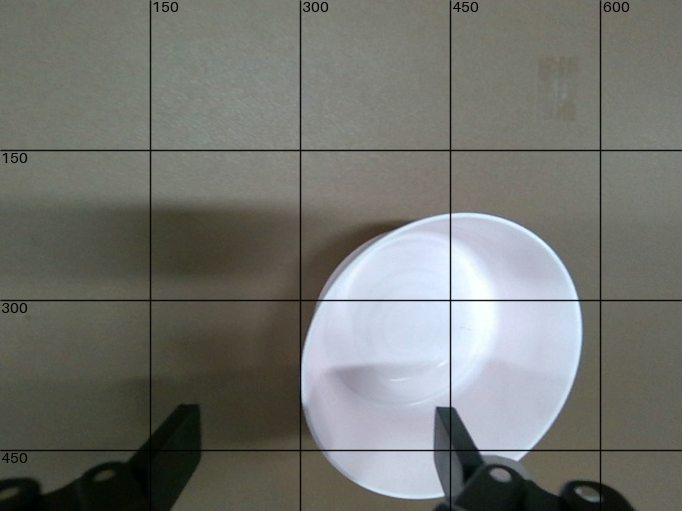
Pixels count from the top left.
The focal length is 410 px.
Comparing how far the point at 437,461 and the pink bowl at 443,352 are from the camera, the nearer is the point at 437,461.
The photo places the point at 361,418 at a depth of 200 millimetres.
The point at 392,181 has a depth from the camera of 188 millimetres.
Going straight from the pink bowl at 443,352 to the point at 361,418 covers 53 millimetres.
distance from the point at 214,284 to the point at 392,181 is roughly 92 millimetres
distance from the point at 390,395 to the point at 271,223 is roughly 106 millimetres
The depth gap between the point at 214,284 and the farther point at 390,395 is 29 millimetres.
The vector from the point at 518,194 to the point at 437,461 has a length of 131 millimetres.
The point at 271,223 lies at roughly 180 millimetres from the camera.
